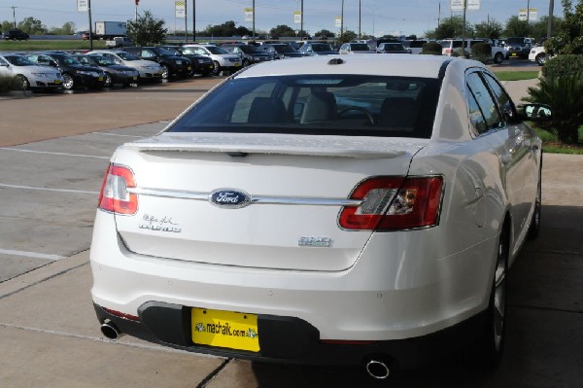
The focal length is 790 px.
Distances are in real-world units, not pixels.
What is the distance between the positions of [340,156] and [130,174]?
1.05m

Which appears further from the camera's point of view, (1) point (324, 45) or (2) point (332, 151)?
(1) point (324, 45)

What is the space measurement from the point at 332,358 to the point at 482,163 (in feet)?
4.60

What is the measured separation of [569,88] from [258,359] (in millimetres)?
10972

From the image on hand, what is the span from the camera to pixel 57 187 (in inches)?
392

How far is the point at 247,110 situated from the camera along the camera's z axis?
4598 mm

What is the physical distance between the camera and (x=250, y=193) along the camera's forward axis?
345 centimetres

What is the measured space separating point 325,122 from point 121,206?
1274 mm

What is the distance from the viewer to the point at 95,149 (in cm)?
1371

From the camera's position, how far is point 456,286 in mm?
3533

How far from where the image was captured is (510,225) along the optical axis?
469cm

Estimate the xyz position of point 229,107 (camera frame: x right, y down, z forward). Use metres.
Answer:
(-0.36, -0.51, 4.63)

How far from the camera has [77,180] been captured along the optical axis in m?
10.5

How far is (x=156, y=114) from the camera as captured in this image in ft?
67.5

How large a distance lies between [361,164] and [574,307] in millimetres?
2674

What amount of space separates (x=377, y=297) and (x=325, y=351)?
34 centimetres

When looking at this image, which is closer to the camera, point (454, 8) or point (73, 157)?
point (73, 157)

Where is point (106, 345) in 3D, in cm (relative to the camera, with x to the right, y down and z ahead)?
(-111, 91, 473)

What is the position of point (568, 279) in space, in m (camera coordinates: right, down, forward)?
(2.10, 0.65, 5.97)

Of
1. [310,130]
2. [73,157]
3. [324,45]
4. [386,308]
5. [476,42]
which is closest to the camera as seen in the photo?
[386,308]

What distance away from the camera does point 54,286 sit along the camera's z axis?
5.84 metres

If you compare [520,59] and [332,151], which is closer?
[332,151]

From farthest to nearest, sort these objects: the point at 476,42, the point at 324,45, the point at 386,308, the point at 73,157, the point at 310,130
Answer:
the point at 476,42, the point at 324,45, the point at 73,157, the point at 310,130, the point at 386,308
